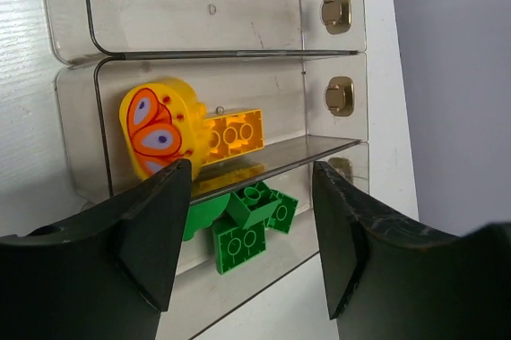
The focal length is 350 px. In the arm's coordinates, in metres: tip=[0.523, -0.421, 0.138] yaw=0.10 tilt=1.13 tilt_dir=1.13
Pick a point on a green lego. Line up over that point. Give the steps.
Green lego: pixel (237, 245)
Going straight down, the gripper lands at: (160, 158)
Gap right in the image ~ 0.076 m
Gap up in the image ~ -0.071 m
Image right, in the arm's axes = (cos(yaw), sin(yaw)) = (cos(0.10), sin(0.10)) = (0.995, 0.100)
Image up, in the arm's axes = (-sin(yaw), cos(yaw)) = (-0.100, 0.995)
Move = gap right * image right + gap up * image up = 0.076 * (0.995, 0.100) + (-0.071) * (-0.100, 0.995) = (0.083, -0.063) m
Goal = tip + move = (0.523, -0.421) + (0.083, -0.063) = (0.606, -0.484) m
Distance to move = sqrt(0.083**2 + (-0.063)**2) = 0.104 m
Lined up before the move (within 0.02 m)? 0.104 >= 0.02, so no
